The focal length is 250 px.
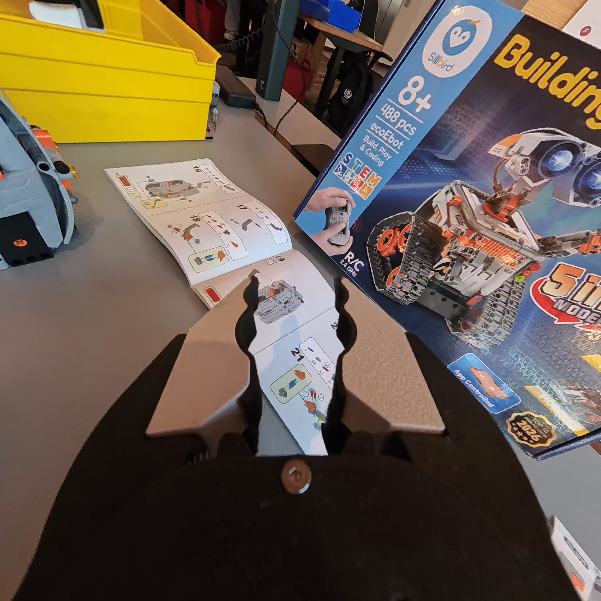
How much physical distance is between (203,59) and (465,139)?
1.054ft

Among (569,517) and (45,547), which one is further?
(569,517)

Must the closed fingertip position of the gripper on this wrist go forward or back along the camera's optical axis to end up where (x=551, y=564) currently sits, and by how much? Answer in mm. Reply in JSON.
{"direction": "back", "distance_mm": 111}

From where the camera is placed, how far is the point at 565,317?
0.186 m

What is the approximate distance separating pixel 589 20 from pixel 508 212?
0.182 m

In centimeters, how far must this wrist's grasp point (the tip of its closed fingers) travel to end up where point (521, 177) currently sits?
18.7

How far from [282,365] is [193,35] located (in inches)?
16.15

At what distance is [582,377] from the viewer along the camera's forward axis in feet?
0.612

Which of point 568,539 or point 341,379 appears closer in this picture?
point 341,379

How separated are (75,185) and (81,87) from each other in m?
0.096

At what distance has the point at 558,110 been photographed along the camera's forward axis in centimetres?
17.4

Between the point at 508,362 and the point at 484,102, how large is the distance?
20.5cm

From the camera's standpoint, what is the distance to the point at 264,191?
0.348 meters

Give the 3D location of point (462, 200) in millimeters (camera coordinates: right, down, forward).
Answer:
(134, -83, 208)

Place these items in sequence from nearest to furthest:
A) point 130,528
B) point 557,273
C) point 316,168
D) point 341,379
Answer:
point 130,528 < point 341,379 < point 557,273 < point 316,168

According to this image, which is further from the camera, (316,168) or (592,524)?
(316,168)

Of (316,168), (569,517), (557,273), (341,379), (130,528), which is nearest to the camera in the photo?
(130,528)

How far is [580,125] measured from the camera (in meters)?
0.169

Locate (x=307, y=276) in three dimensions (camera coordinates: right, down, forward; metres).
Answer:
(0.007, -0.025, 0.271)

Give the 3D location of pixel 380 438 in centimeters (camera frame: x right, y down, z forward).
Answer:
(2.1, 3.6, 6.5)

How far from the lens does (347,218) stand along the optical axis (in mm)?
261

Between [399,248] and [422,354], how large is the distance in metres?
0.177

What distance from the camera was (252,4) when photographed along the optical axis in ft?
7.006

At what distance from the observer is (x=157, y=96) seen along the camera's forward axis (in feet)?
0.958

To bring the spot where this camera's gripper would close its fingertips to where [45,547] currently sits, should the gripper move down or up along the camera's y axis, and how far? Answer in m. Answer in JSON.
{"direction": "down", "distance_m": 0.057}

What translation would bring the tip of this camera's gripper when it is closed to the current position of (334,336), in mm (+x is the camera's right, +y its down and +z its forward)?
(34, 48, 92)

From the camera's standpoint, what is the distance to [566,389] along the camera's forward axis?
192 mm
